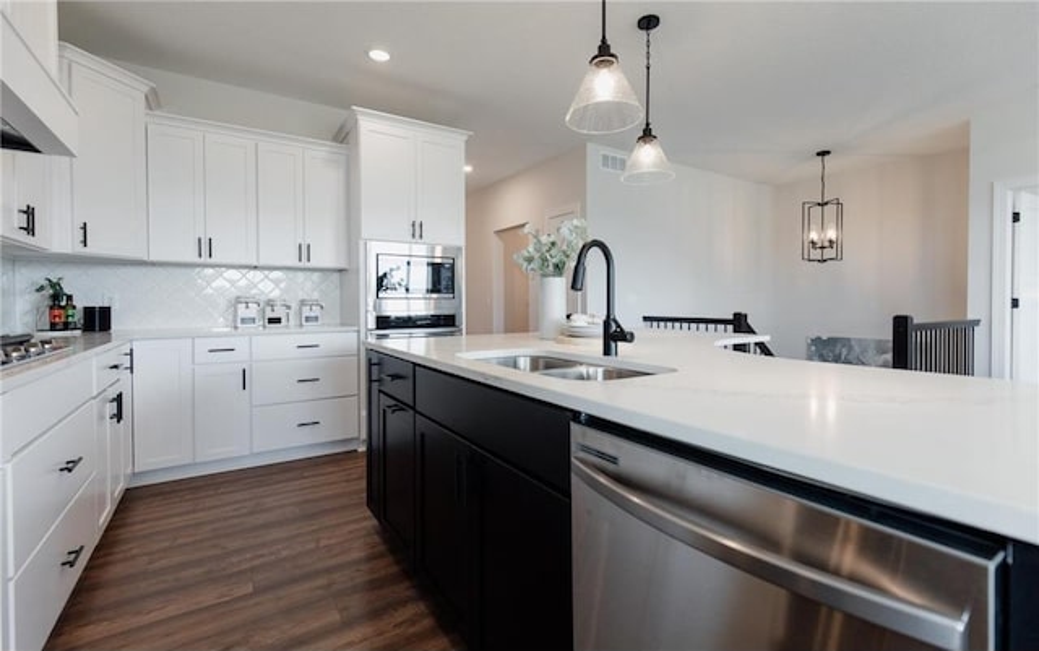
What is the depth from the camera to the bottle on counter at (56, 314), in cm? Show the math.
Edges: (56, 294), (56, 331)
True size across the view ≈ 22.0 cm
Apparent size = 331 - 294 = 37 px
Focal length ≈ 470 px
Distance from the camera = focal length × true size / apparent size = 470 × 22.0 / 37 = 279.5 cm
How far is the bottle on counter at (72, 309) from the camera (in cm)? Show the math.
Edges: (70, 293), (73, 330)
True size across the view ≈ 22.7 cm
Apparent size = √((73 - 70)² + (330 - 293)²) = 37 px
Distance from the camera = focal length × true size / apparent size = 470 × 22.7 / 37 = 288.4 cm
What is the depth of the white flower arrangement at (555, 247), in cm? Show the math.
Edges: (513, 255), (577, 255)
True size across the view ≈ 29.6 cm
Apparent size = 577 - 513 = 64 px
Distance from the camera = focal length × true size / apparent size = 470 × 29.6 / 64 = 217.4 cm
